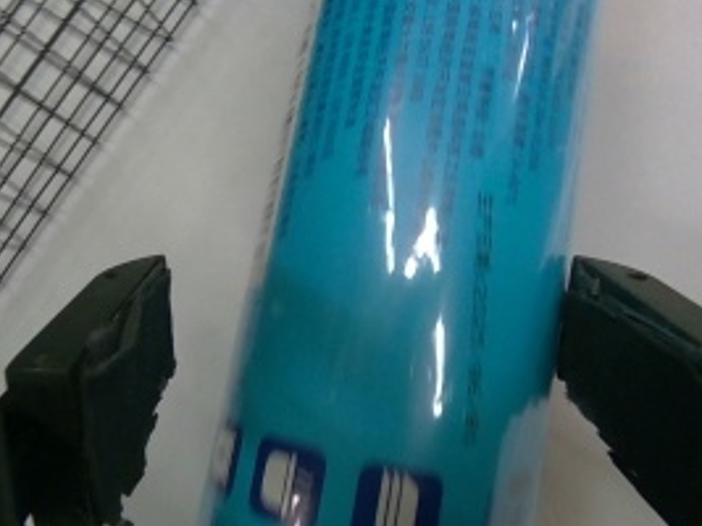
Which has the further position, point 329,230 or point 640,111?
point 640,111

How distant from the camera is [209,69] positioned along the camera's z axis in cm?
16.4

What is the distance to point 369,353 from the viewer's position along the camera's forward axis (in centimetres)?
8.6

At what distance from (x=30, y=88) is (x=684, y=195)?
0.622ft

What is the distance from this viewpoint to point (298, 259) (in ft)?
0.306

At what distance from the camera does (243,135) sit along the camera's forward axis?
0.158 m

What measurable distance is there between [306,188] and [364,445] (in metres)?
0.042

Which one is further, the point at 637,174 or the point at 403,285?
the point at 637,174

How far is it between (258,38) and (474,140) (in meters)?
0.094

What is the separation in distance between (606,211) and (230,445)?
99 millimetres

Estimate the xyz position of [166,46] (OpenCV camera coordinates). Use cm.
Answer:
(-5.6, -6.5, 16.9)

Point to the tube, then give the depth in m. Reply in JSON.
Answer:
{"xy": [416, 209], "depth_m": 0.090}

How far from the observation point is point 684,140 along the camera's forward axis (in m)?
0.135

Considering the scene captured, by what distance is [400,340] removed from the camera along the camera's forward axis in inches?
3.39

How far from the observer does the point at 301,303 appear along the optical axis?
0.091 metres

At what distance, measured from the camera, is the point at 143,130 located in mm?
165

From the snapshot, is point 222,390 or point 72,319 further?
point 222,390

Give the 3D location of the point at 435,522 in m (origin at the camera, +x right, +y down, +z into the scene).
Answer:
(0.012, 0.037, 0.082)
